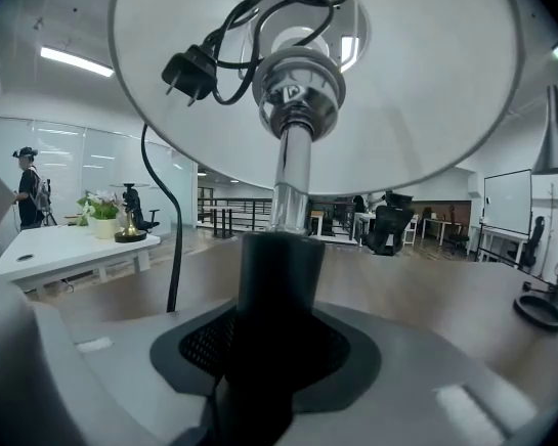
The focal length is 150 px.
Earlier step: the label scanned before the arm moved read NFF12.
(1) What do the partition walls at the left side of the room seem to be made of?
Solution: They seem to be made of glass.
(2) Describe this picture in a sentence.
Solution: A close view of a lamp with a white shade, a shiny stem and a black plug hanging from a looped cord, with a bright open office behind it.
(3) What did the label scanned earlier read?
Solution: The label read NFF12.
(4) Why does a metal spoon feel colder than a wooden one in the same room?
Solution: Metal conducts heat away from your hand faster than wood does.
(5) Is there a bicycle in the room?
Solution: No, none is visible.
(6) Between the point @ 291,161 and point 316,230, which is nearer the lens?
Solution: the point @ 291,161
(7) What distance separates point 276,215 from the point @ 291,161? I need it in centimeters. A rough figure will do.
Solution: roughly 3 centimetres
